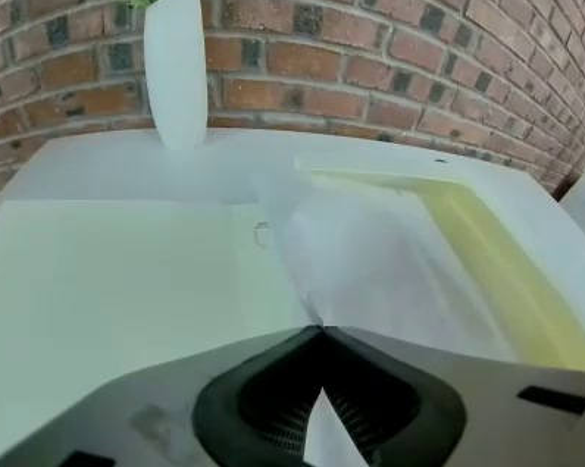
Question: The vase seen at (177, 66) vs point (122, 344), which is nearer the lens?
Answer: point (122, 344)

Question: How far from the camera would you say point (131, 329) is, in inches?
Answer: 5.2 in

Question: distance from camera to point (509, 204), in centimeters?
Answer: 31.7 cm

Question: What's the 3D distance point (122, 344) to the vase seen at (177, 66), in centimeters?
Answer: 26.1 cm

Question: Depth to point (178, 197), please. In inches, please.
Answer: 8.6 in

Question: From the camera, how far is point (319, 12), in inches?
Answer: 8.4 in

